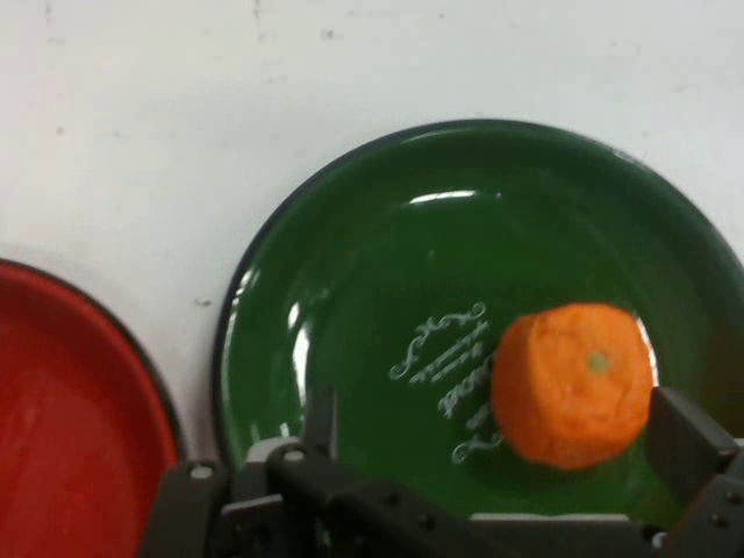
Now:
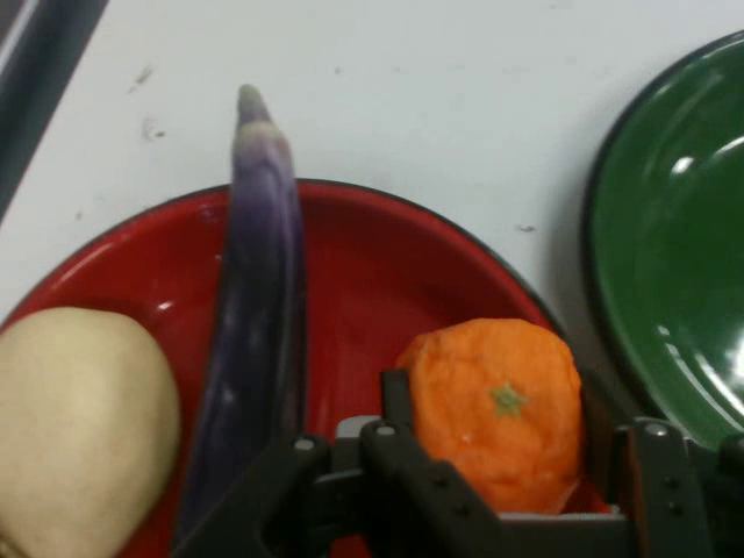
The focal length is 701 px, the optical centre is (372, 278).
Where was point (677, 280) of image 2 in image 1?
[319, 365]
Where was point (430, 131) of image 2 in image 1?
[135, 202]
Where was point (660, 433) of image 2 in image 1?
on the gripper
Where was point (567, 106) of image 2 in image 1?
[264, 185]
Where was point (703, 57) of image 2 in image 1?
[355, 162]
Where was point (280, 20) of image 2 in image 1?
[11, 74]
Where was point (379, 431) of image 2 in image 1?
on the gripper
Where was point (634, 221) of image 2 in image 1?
[282, 311]
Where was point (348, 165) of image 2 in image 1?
[51, 232]
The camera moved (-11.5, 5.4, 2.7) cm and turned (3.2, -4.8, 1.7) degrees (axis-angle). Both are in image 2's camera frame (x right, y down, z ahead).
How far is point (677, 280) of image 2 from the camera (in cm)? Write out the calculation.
Same point in image 1: (319, 365)
Lens distortion: small
With the camera's turn undone = (319, 365) rotated by (-3.2, 4.8, -1.7) degrees = (381, 405)
Disparity in x = 381 - 677 = -296 px
Pixels from centre = 381 - 372 = 9 px
Depth = (focal length × move right - pixels from centre × move ahead) / disparity = (701 × (-11.5) - 9 × 2.7) / (-296) = (-8061.5 - 24.3) / (-296) = -8085.8 / (-296) = 27.3 cm
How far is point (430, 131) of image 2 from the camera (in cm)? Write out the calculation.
Same point in image 1: (135, 202)
Lens distortion: small
With the camera's turn undone = (135, 202) rotated by (-3.2, 4.8, -1.7) degrees = (198, 249)
Disparity in x = 198 - 430 = -232 px
Pixels from centre = 198 - 372 = -174 px
Depth = (focal length × move right - pixels from centre × move ahead) / disparity = (701 × (-11.5) - (-174) × 2.7) / (-232) = (-8061.5 - (-469.8)) / (-232) = -7591.7 / (-232) = 32.7 cm
